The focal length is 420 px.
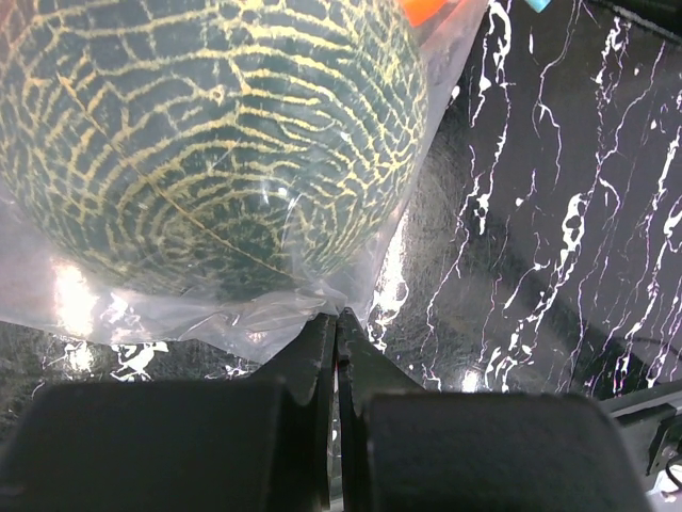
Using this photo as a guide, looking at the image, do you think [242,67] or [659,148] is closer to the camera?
[242,67]

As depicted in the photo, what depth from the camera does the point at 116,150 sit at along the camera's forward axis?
97mm

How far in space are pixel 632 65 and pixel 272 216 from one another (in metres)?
0.301

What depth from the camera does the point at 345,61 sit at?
0.103 m

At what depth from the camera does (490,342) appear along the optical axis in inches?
12.25

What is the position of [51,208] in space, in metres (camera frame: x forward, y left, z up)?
(0.108, 0.077, 0.014)

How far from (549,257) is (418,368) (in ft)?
0.424

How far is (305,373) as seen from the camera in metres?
0.083

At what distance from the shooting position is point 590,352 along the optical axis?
1.217 feet

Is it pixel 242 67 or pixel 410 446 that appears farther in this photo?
pixel 242 67

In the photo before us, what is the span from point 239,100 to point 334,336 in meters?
0.063

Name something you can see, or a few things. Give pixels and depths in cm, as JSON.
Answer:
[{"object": "netted dark green ball", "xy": [203, 139], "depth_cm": 9.8}]

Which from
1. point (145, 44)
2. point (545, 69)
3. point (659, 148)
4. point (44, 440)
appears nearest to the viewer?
point (44, 440)

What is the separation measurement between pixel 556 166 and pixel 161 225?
266mm

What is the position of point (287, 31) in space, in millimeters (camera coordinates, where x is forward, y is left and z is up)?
(95, 13, 52)

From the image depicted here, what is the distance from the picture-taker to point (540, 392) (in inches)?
14.10

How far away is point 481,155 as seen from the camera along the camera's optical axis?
9.98 inches

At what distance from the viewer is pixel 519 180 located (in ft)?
0.893
